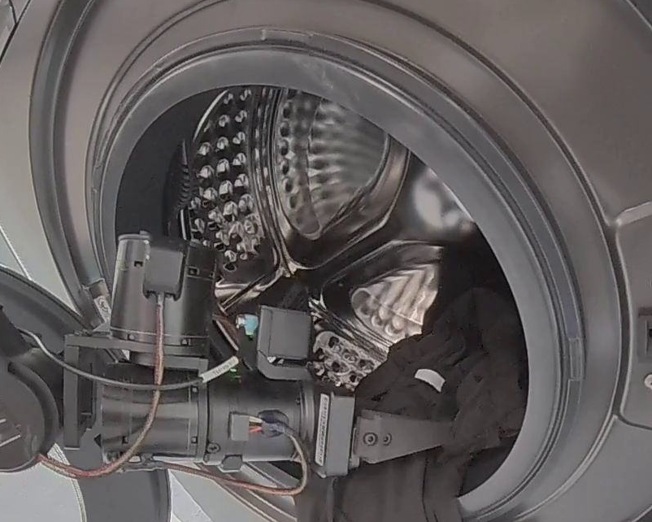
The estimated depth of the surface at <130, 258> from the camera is 189 millimeters.
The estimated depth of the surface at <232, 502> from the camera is 400 millimeters.
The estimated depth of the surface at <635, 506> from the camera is 150 millimeters.
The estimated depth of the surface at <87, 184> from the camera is 275 millimeters.
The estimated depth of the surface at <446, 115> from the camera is 144 millimeters.
